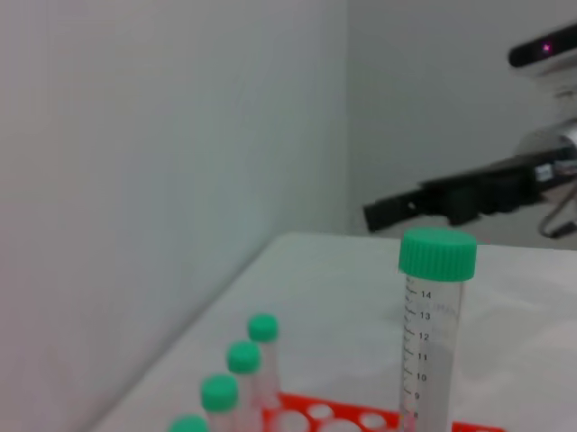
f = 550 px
sensor-to-surface at 329,42 distance	88 cm.
sensor-to-surface at 239,21 distance	61 cm.
the surface at 572,377 distance from lens	48 cm.
proximity winner the surface at 254,274 vs the surface at 127,320	The surface at 127,320.
direct distance the surface at 127,320–the surface at 57,124	19 cm.
camera depth of the surface at 123,76	45 cm.
spatial distance the surface at 254,274 to the surface at 239,21	30 cm.
